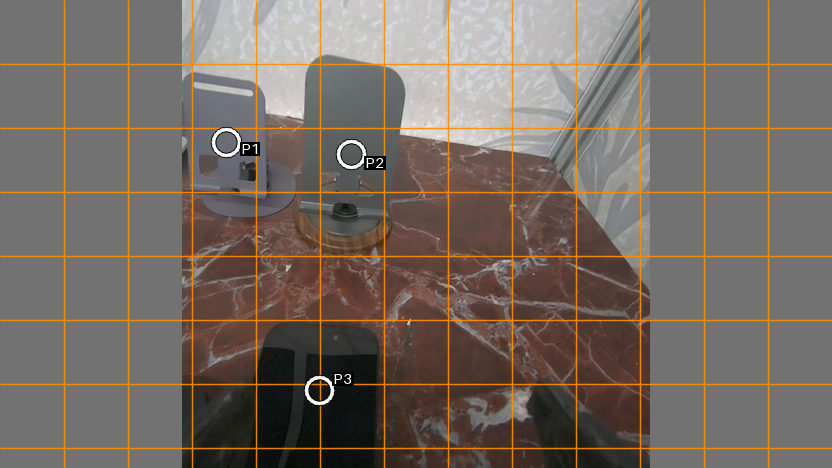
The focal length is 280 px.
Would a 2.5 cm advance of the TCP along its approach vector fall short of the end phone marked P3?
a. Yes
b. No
a.

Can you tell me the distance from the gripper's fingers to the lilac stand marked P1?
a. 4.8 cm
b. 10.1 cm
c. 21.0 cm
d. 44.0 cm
c.

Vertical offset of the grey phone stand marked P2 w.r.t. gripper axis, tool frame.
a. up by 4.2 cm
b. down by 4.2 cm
a.

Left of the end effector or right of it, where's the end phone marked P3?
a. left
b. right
a.

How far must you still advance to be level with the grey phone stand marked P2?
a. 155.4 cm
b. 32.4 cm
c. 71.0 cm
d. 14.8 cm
d.

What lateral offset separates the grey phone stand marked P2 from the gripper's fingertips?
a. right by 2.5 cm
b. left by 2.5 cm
b.

